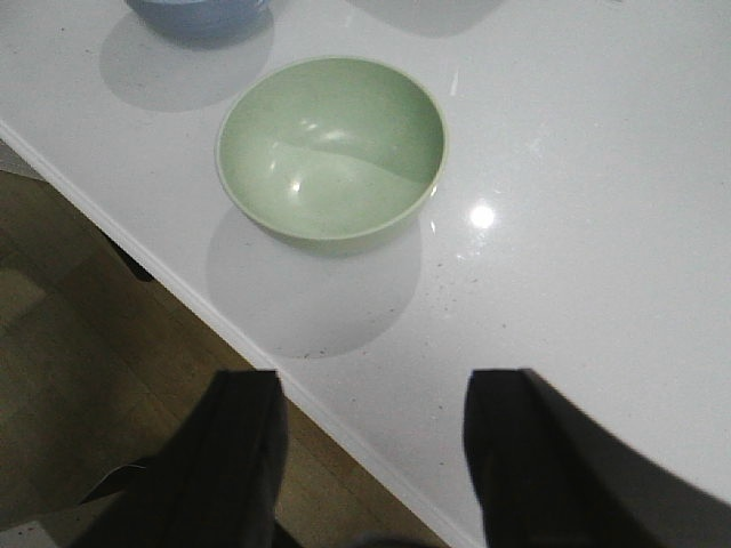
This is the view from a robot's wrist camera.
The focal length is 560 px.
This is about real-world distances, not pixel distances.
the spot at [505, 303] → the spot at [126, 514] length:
28.3 cm
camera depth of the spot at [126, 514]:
7.4 cm
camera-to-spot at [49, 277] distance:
122.1 cm
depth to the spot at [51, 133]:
40.8 cm
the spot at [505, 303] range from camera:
33.3 cm
